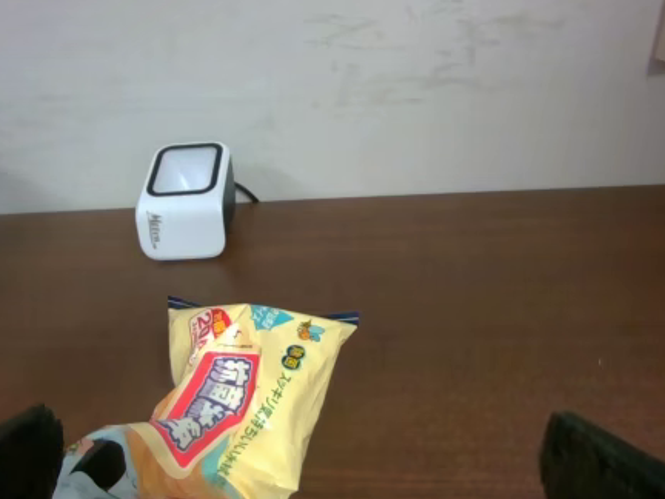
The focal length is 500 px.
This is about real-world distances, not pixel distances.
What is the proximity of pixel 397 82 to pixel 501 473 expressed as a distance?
0.411 meters

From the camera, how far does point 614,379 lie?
34.0 centimetres

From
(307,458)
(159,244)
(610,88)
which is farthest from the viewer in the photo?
(610,88)

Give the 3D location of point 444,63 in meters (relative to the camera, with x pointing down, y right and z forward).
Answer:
(-0.199, 0.118, 0.544)

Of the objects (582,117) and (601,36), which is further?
(582,117)

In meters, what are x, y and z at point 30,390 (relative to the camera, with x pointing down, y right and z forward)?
(0.104, -0.223, 0.351)

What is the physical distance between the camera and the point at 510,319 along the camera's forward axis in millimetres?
401

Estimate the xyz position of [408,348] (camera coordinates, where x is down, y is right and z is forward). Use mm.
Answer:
(74, 56, 376)

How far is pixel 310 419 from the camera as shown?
0.960 feet

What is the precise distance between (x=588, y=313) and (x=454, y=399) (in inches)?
5.85

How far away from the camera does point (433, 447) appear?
0.977ft

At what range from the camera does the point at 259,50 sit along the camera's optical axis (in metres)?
0.538

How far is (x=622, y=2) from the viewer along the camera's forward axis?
1.677ft

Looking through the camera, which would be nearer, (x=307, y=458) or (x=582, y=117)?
(x=307, y=458)

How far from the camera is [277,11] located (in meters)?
0.518

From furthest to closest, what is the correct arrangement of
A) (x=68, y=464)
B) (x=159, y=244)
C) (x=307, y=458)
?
(x=159, y=244)
(x=307, y=458)
(x=68, y=464)

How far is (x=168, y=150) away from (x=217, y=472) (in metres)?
0.394

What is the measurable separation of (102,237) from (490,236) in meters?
0.434

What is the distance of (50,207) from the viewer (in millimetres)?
643

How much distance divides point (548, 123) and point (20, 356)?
575mm

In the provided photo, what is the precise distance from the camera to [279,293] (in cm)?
44.9

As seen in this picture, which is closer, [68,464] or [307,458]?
[68,464]

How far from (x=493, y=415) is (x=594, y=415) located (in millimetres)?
61
